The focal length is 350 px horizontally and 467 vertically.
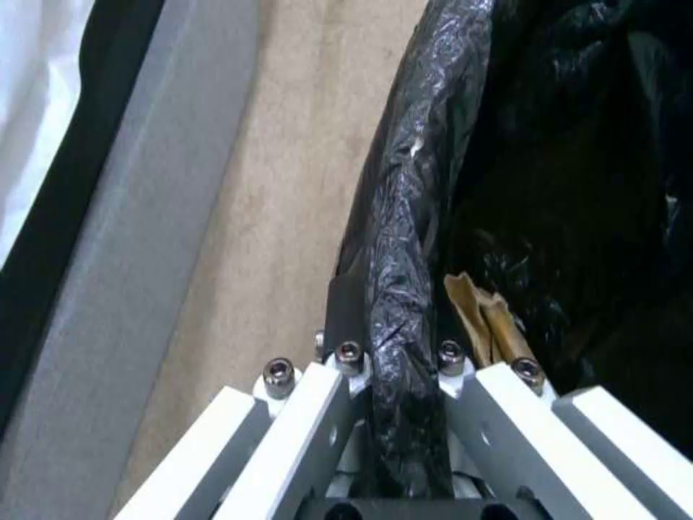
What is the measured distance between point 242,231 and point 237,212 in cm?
3.2

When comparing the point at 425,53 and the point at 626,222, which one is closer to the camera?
the point at 425,53

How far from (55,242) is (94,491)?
23.4 centimetres

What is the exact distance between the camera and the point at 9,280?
0.270 meters

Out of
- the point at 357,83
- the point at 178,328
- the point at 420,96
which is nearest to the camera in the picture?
the point at 420,96

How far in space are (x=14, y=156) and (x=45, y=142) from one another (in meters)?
0.027

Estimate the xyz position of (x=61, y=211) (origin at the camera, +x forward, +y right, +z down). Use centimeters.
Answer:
(32.2, -26.5, -3.7)

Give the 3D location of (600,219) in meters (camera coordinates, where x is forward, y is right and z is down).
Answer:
(0.197, 0.141, -0.019)

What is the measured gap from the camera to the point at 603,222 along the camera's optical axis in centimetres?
19.7

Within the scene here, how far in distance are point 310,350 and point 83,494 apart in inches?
11.09

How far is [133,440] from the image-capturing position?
1.519 ft

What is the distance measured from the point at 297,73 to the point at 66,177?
16.56 inches

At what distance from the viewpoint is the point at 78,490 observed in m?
0.387

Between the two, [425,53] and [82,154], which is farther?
[82,154]

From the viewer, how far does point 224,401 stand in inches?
3.33

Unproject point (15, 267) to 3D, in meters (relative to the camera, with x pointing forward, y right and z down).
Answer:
(0.275, -0.262, 0.002)

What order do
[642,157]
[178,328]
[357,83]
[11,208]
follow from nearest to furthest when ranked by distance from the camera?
1. [642,157]
2. [11,208]
3. [178,328]
4. [357,83]

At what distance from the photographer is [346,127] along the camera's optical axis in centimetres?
58.5

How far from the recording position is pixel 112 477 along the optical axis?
1.425ft

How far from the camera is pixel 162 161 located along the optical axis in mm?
446

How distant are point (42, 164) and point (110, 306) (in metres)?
0.156

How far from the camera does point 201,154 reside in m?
0.525

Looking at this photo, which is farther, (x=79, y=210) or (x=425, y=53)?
(x=79, y=210)
